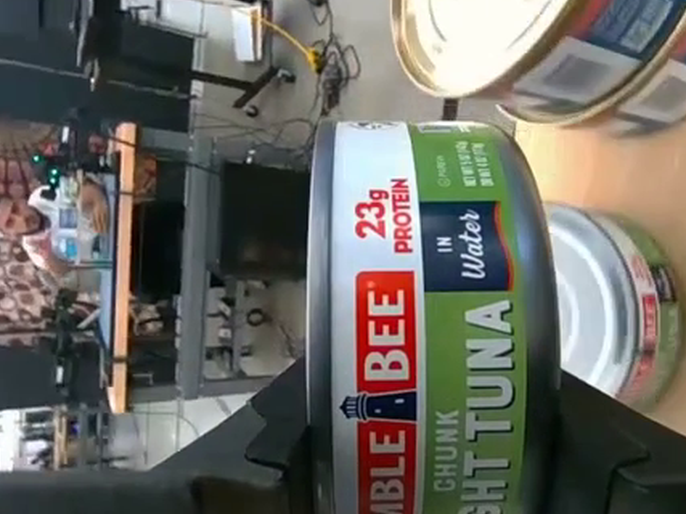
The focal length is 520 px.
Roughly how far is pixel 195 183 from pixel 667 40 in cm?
221.2

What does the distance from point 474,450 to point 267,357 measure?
110.07 inches

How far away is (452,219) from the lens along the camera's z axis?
0.244 ft

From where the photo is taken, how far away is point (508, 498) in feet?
0.239

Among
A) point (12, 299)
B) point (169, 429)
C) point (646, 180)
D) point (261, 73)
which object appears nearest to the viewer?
point (646, 180)

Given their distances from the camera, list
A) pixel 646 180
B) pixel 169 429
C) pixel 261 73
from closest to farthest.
1. pixel 646 180
2. pixel 261 73
3. pixel 169 429

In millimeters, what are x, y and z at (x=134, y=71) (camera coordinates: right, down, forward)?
(-1076, -959, 2780)

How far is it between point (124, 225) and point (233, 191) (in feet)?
1.493

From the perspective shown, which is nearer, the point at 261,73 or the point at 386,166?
the point at 386,166

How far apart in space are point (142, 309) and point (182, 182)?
58.4cm

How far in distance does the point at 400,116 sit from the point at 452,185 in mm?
1848

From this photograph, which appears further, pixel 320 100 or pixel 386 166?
pixel 320 100

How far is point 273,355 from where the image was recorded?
270.4 centimetres

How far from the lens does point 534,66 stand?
0.432ft

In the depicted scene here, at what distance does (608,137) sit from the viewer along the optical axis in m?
0.192

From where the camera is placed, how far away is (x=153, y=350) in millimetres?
2361

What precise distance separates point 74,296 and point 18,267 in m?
0.976

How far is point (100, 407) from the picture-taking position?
8.215ft

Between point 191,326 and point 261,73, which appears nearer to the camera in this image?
point 191,326

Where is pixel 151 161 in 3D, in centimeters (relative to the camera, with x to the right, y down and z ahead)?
(-78.4, -39.3, 220.6)

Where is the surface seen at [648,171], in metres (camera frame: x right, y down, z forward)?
(0.108, -0.031, 0.178)

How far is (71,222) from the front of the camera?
2.333 meters

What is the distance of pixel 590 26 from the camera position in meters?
0.124
